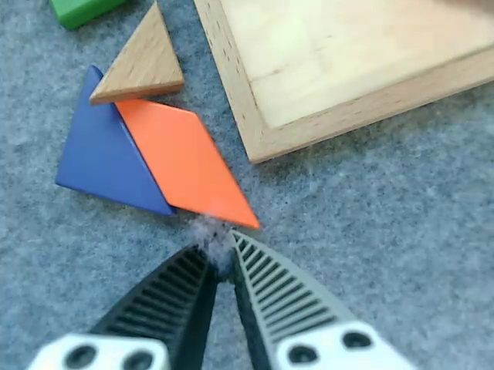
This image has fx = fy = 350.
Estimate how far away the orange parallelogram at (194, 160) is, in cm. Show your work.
Actual size ~ 2.5 cm
Edge pixels: (157, 182), (216, 148)
Size in the image = sqrt((216 - 157)**2 + (182 - 148)**2) = 68 px
Distance from the camera = focal length * actual size / size in the image = 350 * 2.5 / 68 = 12.9 cm
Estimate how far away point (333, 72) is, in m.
0.13
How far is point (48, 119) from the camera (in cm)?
14.3
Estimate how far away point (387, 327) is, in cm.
12.7
